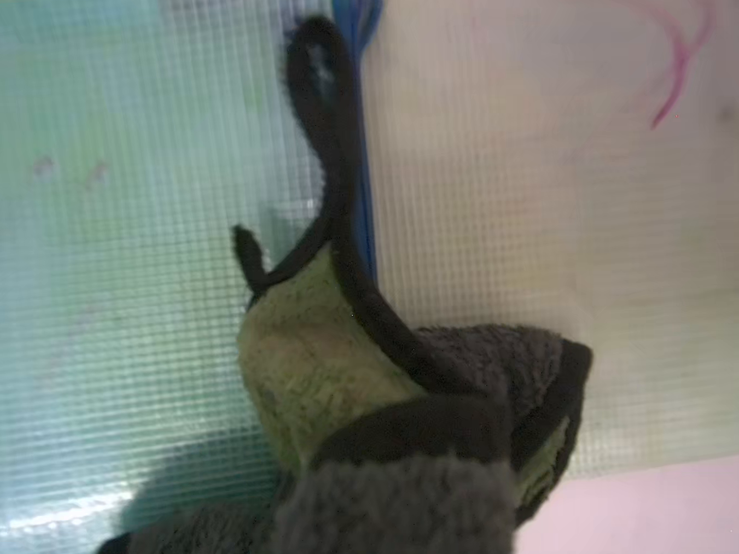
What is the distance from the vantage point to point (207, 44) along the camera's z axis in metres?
0.109

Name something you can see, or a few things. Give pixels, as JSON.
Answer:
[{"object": "cloth", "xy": [318, 364]}]

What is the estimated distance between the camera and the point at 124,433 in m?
0.109

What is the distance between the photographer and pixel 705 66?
0.131m

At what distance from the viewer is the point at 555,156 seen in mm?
127

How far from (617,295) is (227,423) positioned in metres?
0.135

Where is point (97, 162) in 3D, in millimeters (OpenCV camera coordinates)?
(-85, -33, 106)

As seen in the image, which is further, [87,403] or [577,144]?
[577,144]

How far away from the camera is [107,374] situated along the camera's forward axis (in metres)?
0.108

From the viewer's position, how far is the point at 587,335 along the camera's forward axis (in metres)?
0.132

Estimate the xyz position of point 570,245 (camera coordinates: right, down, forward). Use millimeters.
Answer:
(65, -9, 130)

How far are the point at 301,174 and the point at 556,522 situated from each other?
0.142 metres

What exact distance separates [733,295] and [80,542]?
0.228 m

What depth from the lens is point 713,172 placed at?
13.3 cm

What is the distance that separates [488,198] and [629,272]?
5.3 centimetres

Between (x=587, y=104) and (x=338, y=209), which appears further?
(x=587, y=104)

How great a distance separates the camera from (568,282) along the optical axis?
0.130 meters
